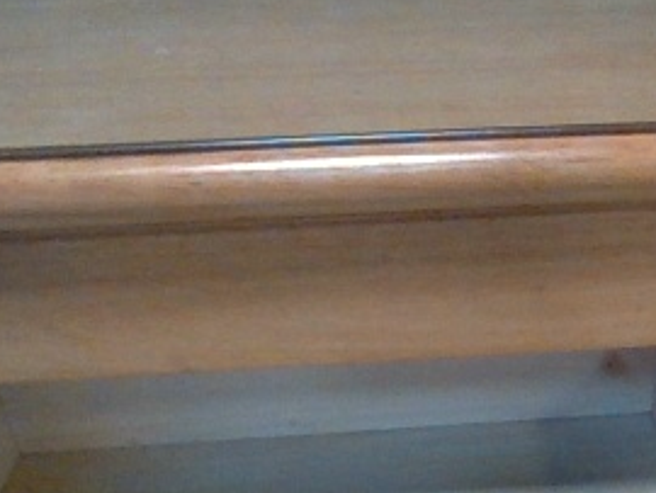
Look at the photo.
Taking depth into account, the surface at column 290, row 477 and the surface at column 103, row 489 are 9 cm apart.
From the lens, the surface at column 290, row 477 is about 49 cm away.
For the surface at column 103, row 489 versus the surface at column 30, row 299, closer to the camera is the surface at column 30, row 299.
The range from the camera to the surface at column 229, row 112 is 38 cm.
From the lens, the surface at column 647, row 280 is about 36 cm away.
